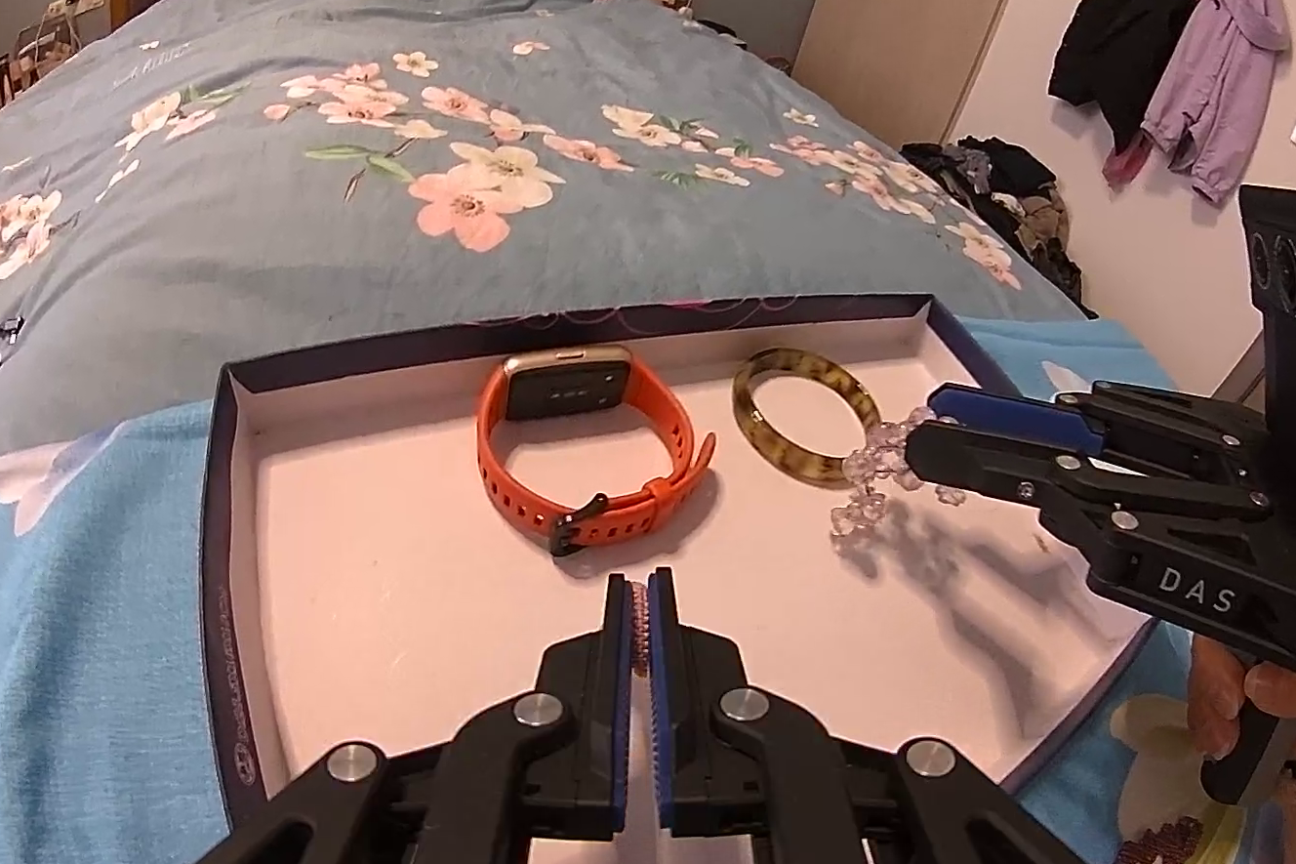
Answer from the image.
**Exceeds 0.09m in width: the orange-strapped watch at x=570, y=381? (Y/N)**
N

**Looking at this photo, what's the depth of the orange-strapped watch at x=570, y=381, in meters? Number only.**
0.19

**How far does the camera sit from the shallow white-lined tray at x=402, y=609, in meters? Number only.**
0.15

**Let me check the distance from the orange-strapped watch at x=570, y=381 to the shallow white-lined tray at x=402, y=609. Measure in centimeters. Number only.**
9

